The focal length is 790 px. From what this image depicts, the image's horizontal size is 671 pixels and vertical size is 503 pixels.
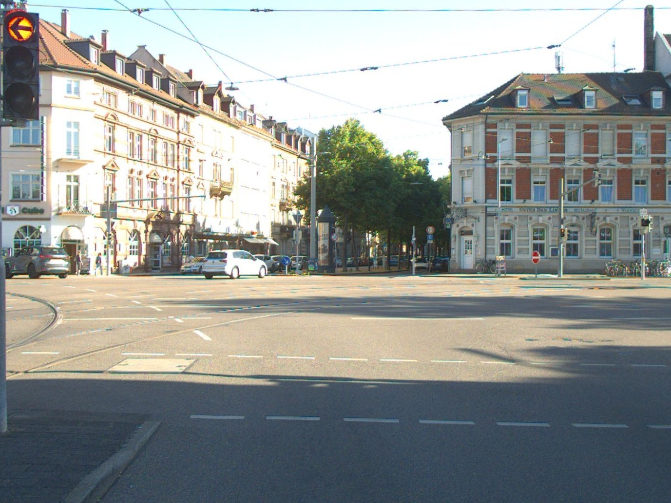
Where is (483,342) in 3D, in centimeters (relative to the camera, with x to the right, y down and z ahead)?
(240, 142, 1289)

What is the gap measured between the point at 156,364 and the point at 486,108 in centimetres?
5125

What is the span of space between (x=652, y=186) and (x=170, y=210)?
40598mm

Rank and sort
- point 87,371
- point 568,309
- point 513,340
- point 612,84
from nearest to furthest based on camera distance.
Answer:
1. point 87,371
2. point 513,340
3. point 568,309
4. point 612,84

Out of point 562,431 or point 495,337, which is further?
point 495,337

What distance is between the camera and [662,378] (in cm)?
982

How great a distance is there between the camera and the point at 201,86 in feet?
253

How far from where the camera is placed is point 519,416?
24.4ft

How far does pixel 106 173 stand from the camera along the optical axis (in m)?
60.4

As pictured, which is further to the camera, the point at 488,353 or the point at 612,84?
the point at 612,84

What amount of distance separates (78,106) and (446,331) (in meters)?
49.5

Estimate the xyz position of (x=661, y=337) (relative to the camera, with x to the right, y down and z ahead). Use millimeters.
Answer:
(5756, 1451, 13995)

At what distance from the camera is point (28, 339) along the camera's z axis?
40.8 ft

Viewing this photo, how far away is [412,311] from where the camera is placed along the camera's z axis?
1880cm

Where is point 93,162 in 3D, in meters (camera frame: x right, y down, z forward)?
(-17.87, -6.23, 57.79)

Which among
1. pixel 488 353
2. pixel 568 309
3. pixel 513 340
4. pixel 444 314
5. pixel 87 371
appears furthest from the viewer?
pixel 568 309

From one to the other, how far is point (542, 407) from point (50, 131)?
5489cm

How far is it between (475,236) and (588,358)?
4731 cm

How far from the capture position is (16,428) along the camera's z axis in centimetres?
626

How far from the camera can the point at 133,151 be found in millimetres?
65204

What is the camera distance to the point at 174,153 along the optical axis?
2856 inches

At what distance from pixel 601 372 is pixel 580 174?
5101 cm

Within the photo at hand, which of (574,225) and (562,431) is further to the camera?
(574,225)
